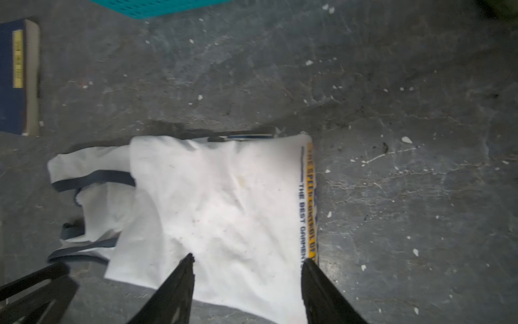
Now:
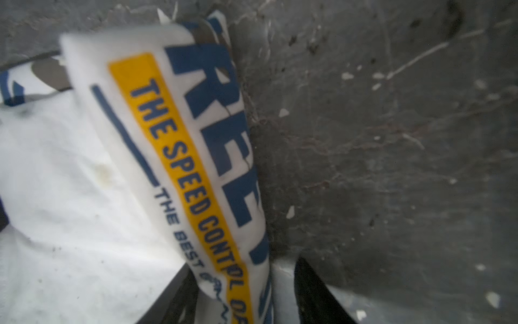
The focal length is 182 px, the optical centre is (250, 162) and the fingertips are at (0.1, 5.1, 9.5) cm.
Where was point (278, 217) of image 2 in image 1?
[323, 216]
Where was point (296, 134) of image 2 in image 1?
[332, 180]
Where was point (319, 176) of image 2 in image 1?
[342, 198]
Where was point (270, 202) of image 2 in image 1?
[320, 209]
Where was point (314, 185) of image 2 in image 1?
[340, 202]
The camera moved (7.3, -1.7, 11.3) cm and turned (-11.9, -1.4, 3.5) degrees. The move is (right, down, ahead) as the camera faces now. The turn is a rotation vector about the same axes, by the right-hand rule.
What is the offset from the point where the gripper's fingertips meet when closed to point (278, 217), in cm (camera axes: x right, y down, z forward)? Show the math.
Match in image 1: (323, 216)
Lens distortion: small
With the camera's turn undone = (323, 216) rotated by (11.9, 1.4, -3.5) degrees = (327, 173)
Parallax in x = 327 − 278 = 49 px
Pixels from centre = 327 − 250 = 77 px
Depth = (focal length × move right − pixels from centre × move ahead) ÷ parallax = (182 × 7.3 − 77 × 11.3) ÷ 49 = (1328.6 − 870.1) ÷ 49 = 458.5 ÷ 49 = 9.4 cm
Right of the camera = (x − centre x) × depth ÷ focal length = (278 − 250) × 9.4 ÷ 182 = 1.4 cm
Down from the camera = (y − centre y) × depth ÷ focal length = (217 − 162) × 9.4 ÷ 182 = 2.8 cm
Offset = (right, down, depth) − fingertips = (1.4, 2.8, 9.4) − (0.1, 5.1, 9.5) = (1.3, -2.3, -0.1) cm
Between the fingers? no
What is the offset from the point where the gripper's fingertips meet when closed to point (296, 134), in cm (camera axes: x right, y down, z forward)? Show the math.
Match in image 1: (332, 180)
Lens distortion: small
With the camera's turn undone = (332, 180) rotated by (11.9, 1.4, -3.5) degrees = (338, 137)
Parallax in x = 338 − 296 = 42 px
Pixels from centre = 338 − 250 = 88 px
Depth = (focal length × move right − pixels from centre × move ahead) ÷ parallax = (182 × 7.3 − 88 × 11.3) ÷ 42 = (1328.6 − 994.4) ÷ 42 = 334.2 ÷ 42 = 8.0 cm
Right of the camera = (x − centre x) × depth ÷ focal length = (296 − 250) × 8.0 ÷ 182 = 2.0 cm
Down from the camera = (y − centre y) × depth ÷ focal length = (134 − 162) × 8.0 ÷ 182 = -1.2 cm
Offset = (right, down, depth) − fingertips = (2.0, -1.2, 8.0) − (0.1, 5.1, 9.5) = (1.9, -6.3, -1.5) cm
Between the fingers? no
